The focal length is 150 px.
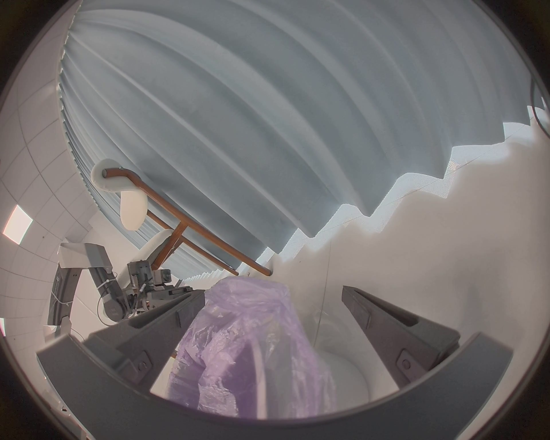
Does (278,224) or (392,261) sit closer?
(392,261)

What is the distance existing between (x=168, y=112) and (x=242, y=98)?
21.4 centimetres

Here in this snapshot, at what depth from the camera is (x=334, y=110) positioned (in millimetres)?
257

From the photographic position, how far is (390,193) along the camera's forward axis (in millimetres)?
344

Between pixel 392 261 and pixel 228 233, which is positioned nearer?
pixel 392 261

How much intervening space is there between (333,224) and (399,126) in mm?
339

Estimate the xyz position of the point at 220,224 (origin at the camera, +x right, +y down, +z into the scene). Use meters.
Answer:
(-0.246, 0.019, 0.657)

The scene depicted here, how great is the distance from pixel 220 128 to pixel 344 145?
1.005ft

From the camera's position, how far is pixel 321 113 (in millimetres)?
253

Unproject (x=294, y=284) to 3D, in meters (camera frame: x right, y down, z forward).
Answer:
(0.063, 0.207, 0.455)

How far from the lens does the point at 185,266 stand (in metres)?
1.57

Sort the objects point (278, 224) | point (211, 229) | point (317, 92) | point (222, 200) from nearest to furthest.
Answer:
point (317, 92) < point (222, 200) < point (278, 224) < point (211, 229)

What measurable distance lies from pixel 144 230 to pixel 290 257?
61.13 inches

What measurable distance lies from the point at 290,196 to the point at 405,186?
331 mm

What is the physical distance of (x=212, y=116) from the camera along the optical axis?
1.057 ft

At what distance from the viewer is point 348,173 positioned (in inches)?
11.85

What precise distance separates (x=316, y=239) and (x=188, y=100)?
583 millimetres

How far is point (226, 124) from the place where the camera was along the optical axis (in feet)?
1.10

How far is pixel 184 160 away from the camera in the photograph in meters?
0.43

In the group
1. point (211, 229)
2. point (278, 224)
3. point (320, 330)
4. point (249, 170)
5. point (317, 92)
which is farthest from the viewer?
point (211, 229)

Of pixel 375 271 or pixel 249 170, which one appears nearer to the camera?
pixel 375 271

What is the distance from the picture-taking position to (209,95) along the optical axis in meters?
0.30

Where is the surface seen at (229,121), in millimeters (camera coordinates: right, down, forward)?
(-117, -256, 335)
